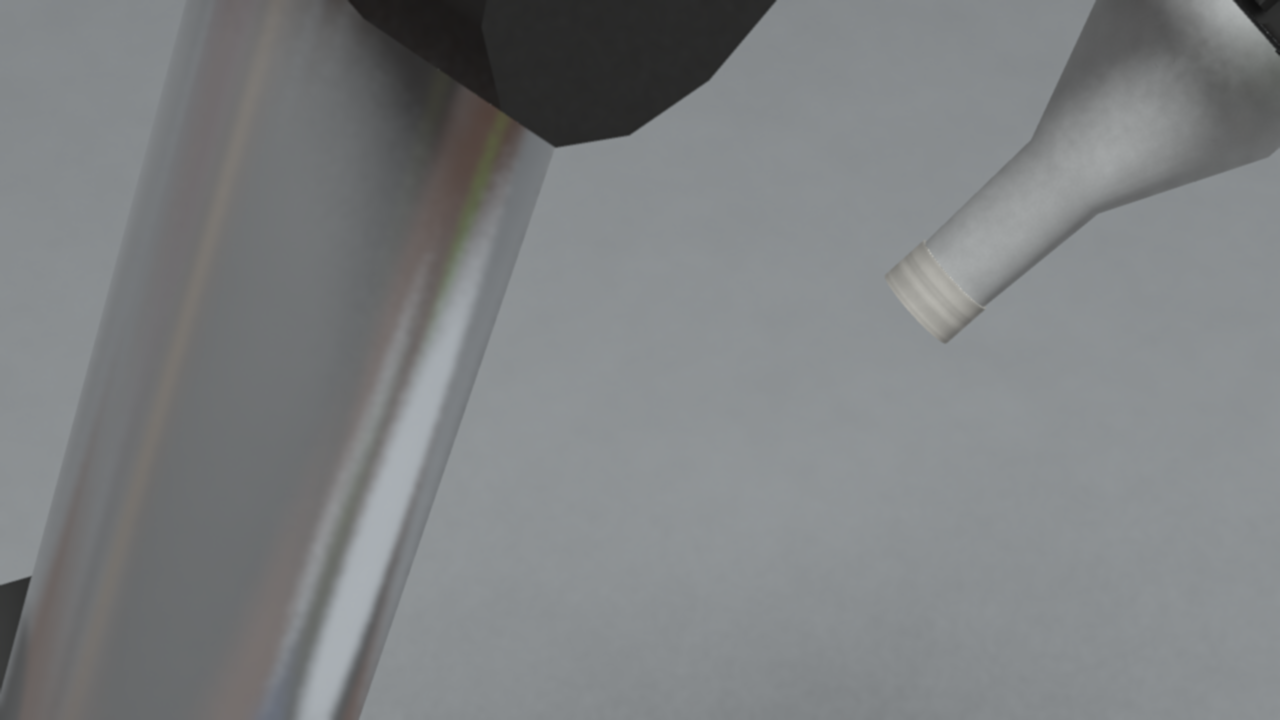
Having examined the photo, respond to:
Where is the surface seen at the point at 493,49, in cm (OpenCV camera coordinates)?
(-2.5, -5.2, 47.6)

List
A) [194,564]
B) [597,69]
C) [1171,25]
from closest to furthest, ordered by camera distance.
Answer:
1. [597,69]
2. [194,564]
3. [1171,25]

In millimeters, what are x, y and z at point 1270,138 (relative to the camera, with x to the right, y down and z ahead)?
(194, -68, 873)

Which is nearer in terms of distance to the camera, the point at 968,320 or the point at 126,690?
the point at 126,690

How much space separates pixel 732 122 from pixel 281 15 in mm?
1843

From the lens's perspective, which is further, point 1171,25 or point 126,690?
point 1171,25

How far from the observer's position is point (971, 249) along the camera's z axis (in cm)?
89.8

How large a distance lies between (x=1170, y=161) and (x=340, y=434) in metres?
0.405

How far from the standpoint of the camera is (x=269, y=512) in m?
0.552

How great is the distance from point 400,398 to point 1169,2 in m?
0.391

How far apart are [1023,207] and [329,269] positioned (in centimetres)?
40.8

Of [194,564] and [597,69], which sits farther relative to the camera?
[194,564]

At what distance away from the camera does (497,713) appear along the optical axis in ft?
6.267

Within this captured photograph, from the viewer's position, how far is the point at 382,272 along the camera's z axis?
1.733 ft

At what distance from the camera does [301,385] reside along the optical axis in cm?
53.8

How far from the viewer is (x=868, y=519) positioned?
2047 millimetres

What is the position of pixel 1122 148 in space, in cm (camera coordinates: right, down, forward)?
(14.9, -6.5, 87.6)

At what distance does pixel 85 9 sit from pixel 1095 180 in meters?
1.652

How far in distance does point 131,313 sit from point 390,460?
0.058 metres

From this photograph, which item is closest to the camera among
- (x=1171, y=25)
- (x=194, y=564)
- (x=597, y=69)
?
(x=597, y=69)

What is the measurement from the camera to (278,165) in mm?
519

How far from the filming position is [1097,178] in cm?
88.4

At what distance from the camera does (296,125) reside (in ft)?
1.689
